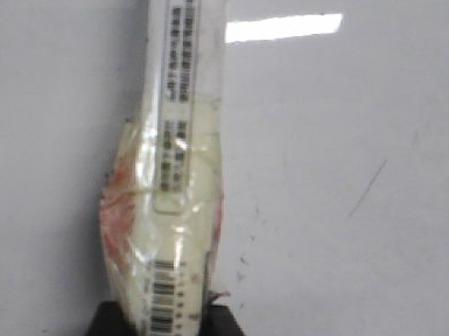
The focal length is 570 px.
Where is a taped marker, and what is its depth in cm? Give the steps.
Location: (168, 242)
Endpoints: (107, 184), (221, 192)
Size in pixels = √((221 − 107)² + (192 − 184)²) = 114 px
True size ≈ 2.1 cm
Depth = focal length × true size ÷ size in pixels = 570 × 2.1 ÷ 114 = 10.5 cm
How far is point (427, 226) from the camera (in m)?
0.152
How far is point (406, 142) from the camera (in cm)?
14.5
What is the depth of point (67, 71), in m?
0.131
